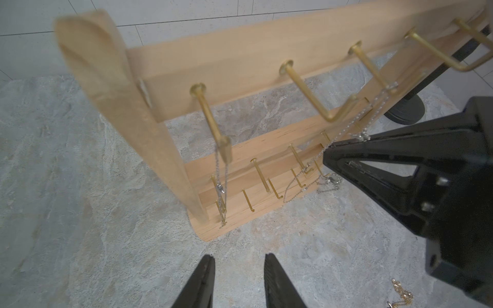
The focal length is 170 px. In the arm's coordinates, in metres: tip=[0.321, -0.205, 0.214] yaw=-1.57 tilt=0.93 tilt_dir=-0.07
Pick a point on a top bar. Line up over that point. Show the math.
Top bar: pixel (266, 54)
Where the gripper would land: (228, 254)
Gap right in the image ≈ 0.004 m
Gap up in the image ≈ 0.066 m
Image right, in the arm's axes = (cos(yaw), sin(yaw)) = (cos(-1.57), sin(-1.57)) = (0.001, -1.000)
Image up, in the arm's axes = (-sin(yaw), cos(yaw)) = (1.000, 0.001)
Move = gap right * image right + gap up * image up = 0.004 * (0.001, -1.000) + 0.066 * (1.000, 0.001) = (0.066, -0.004) m
Goal = tip + move = (0.321, -0.205) + (0.066, -0.004) = (0.387, -0.209) m
Distance to move = sqrt(0.066^2 + (-0.004)^2) = 0.066 m
Lined up to begin with (within 0.02 m)? 0.066 >= 0.02, so no
